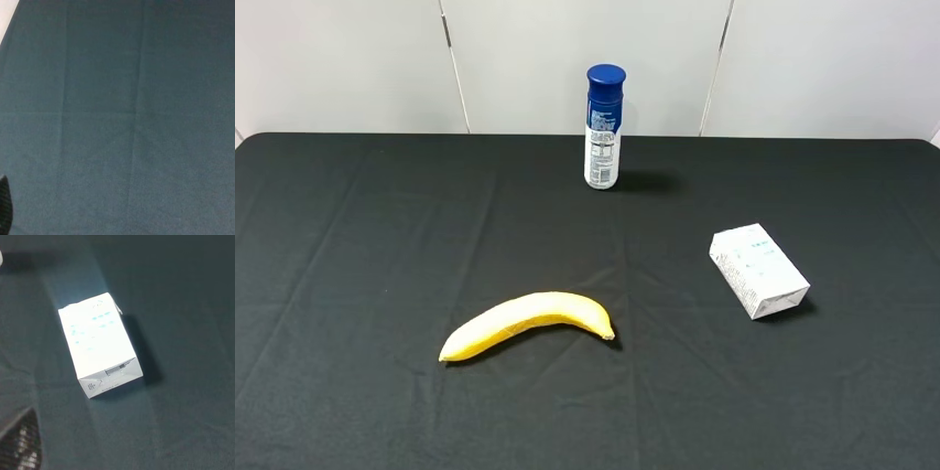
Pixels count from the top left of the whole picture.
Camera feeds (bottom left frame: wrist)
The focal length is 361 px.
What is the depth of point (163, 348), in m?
0.444
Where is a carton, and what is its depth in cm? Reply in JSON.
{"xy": [99, 345], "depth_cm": 38.1}
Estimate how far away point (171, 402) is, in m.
0.398
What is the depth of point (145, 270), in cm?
53.3
